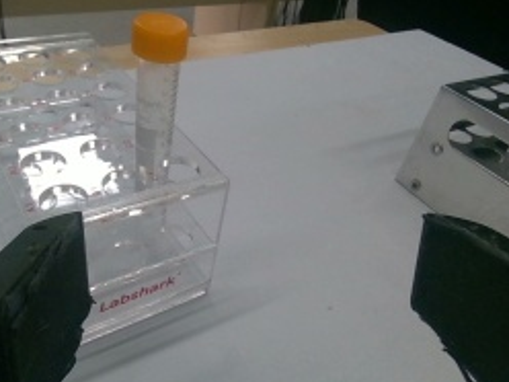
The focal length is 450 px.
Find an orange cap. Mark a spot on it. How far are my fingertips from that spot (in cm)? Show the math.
Where the fingertips would meet: pixel (245, 257), depth ≈ 11.2 cm
Orange cap: pixel (161, 31), depth ≈ 15.5 cm
Forward = object depth - fingertip depth = 15.5 - 11.2 = 4.3 cm
Right of the fingertips ≈ -2.5 cm
Down from the fingertips ≈ -7.6 cm
Distance = √(forward² + right² + down²) = √(4.3² + (-2.5)² + (-7.6)²) = 9.1 cm
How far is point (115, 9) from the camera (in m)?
1.48
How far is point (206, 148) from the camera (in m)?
0.32
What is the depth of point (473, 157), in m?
0.27
